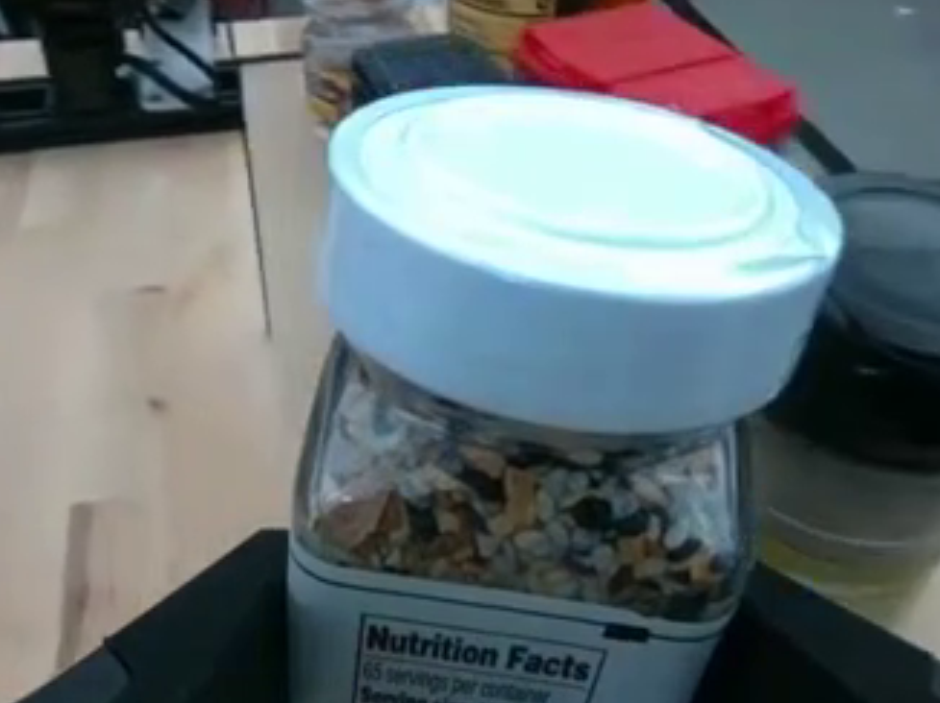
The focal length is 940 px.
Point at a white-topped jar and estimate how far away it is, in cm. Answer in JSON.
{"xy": [581, 252], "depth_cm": 6.9}
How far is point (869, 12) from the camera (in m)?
2.590
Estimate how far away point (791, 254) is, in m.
0.071
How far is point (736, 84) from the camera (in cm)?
21.3
